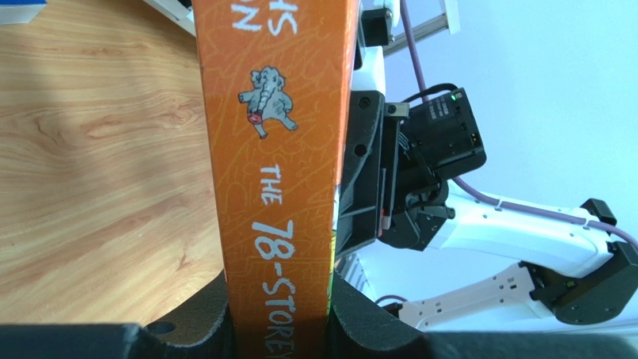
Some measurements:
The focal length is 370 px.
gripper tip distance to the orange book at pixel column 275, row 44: 10 cm
